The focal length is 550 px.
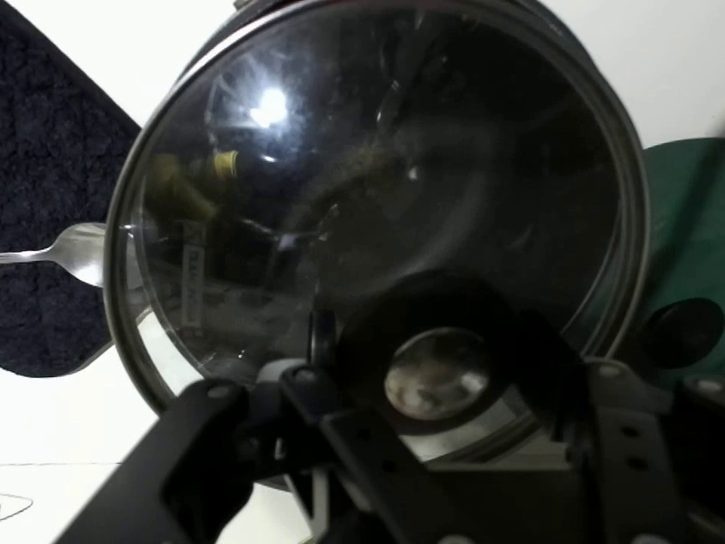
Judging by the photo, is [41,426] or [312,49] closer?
[312,49]

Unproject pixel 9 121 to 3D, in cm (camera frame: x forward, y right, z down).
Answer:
(26.0, -17.2, -7.4)

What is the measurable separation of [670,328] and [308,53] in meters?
0.33

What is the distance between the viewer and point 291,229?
19.0cm

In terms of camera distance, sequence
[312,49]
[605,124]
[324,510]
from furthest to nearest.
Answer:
[605,124], [312,49], [324,510]

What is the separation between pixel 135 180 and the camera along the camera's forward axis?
6.60 inches

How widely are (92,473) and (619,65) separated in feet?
1.35

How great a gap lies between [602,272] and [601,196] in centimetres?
2.8

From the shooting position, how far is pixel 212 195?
0.595ft

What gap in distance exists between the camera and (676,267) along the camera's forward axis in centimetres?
37.5

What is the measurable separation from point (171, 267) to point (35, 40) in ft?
0.50

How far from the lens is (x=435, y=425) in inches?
6.81

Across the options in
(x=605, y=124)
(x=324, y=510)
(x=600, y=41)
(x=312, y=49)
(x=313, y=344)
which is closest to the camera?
(x=324, y=510)

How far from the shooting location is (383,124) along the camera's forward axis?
0.18m

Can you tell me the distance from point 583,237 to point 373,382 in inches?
3.88

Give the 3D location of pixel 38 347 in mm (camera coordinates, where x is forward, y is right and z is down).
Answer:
(314, -191, 44)

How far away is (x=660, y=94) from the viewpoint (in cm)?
32.6

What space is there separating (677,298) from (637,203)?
22.2 cm

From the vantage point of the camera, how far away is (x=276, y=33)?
0.16m

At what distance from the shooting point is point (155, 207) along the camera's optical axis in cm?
17.6

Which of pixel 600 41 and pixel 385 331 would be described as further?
pixel 600 41

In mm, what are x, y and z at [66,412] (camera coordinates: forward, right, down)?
(347, -192, 91)

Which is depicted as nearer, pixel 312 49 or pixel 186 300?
pixel 312 49
